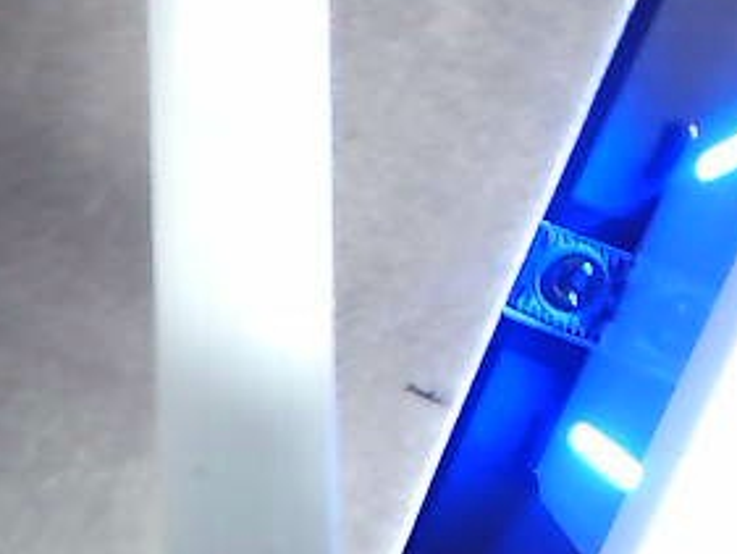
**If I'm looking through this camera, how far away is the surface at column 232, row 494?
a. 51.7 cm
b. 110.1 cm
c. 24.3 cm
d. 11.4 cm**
d.

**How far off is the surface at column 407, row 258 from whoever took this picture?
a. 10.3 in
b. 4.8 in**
a.

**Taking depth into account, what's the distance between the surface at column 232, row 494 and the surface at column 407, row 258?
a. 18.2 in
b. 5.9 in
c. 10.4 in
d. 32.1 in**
b.

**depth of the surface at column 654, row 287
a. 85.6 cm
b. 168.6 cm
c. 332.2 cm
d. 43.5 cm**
a.

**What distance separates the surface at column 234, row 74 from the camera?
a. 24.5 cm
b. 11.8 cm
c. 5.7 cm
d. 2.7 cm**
b.

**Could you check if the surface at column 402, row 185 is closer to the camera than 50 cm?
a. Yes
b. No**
a.

